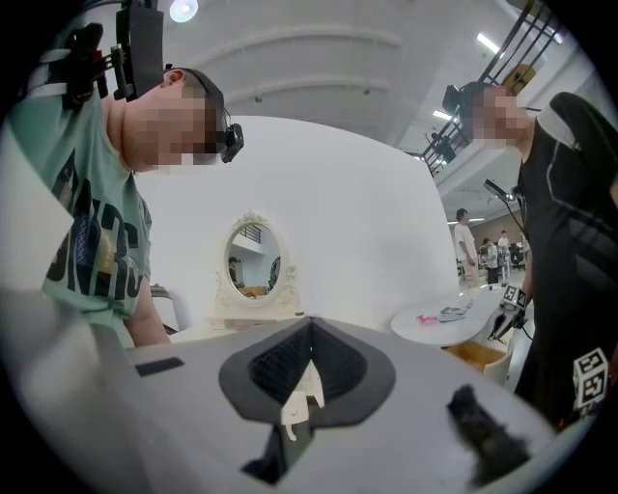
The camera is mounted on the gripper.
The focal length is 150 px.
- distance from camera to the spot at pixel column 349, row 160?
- Somewhere near 46.4 in.
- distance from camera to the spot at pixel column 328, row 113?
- Somewhere near 151.4 in.
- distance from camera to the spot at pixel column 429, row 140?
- Somewhere near 126.0 in.
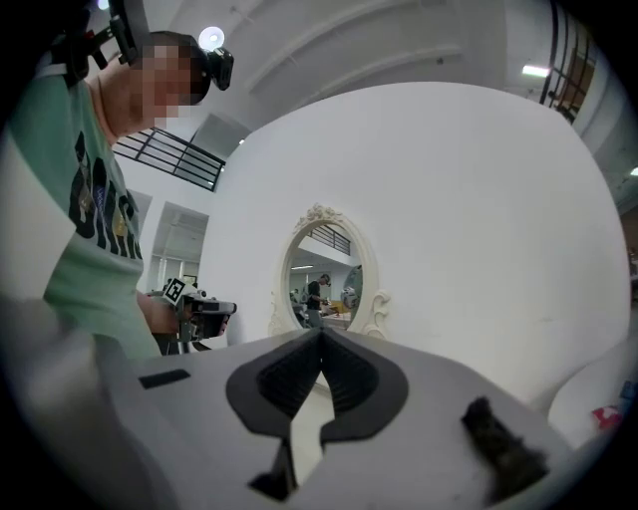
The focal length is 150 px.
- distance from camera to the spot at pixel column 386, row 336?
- Somewhere near 18.7 in.
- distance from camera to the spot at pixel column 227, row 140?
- Somewhere near 124.3 in.
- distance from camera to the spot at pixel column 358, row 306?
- Somewhere near 22.7 in.
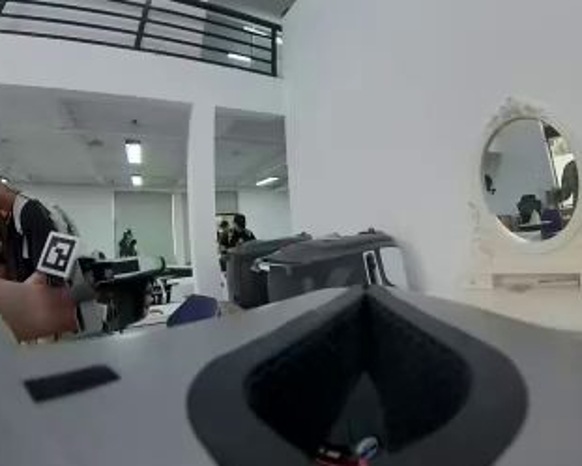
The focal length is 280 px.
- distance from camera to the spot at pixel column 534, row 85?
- Somewhere near 31.7 in.
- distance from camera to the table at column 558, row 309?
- Somewhere near 28.9 in.
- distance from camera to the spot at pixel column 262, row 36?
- Somewhere near 119.5 in.
